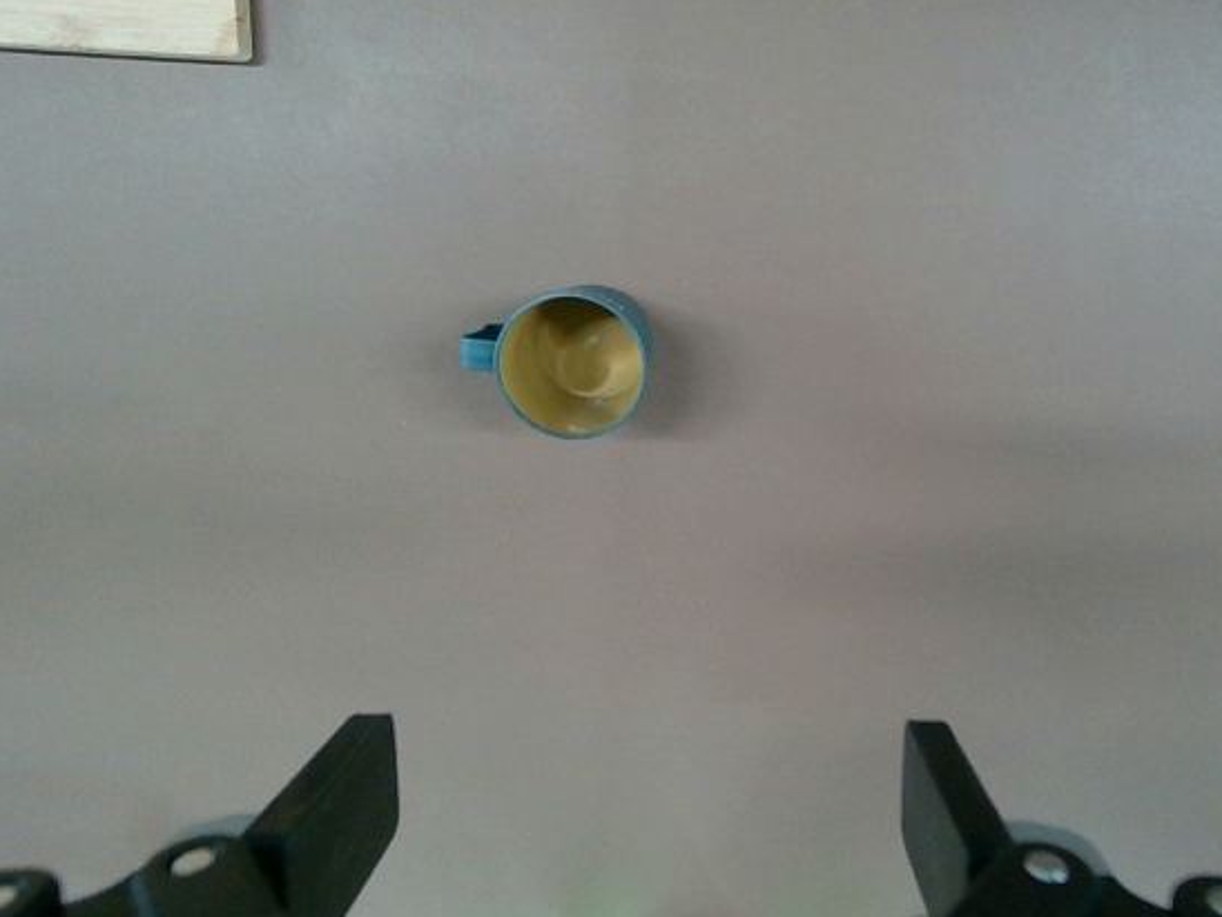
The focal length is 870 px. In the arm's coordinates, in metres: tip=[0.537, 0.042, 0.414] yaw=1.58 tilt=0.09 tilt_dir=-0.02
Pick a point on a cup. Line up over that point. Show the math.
Cup: pixel (574, 364)
Where the gripper would land: (693, 386)
Gap right in the picture ≈ -0.078 m
Gap up in the picture ≈ 0.016 m
Picture right, in the arm's axes = (cos(yaw), sin(yaw)) = (cos(1.58), sin(1.58)) = (-0.009, 1.000)
Picture up, in the arm's axes = (-sin(yaw), cos(yaw)) = (-1.000, -0.009)
Move = gap right × picture right + gap up × picture up = -0.078 × (-0.009, 1.000) + 0.016 × (-1.000, -0.009) = (-0.015, -0.078) m
New position = tip + move = (0.537, 0.042) + (-0.015, -0.078) = (0.522, -0.036) m
Length of the move = √((-0.015)² + (-0.078)²) = 0.079 m
Already lined up (within 0.02 m)? 0.079 ≥ 0.02, so no
